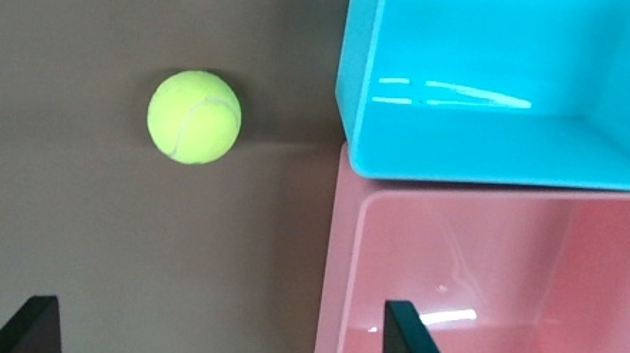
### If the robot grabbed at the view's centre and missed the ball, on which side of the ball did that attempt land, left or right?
Right

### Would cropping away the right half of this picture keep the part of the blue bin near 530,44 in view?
No

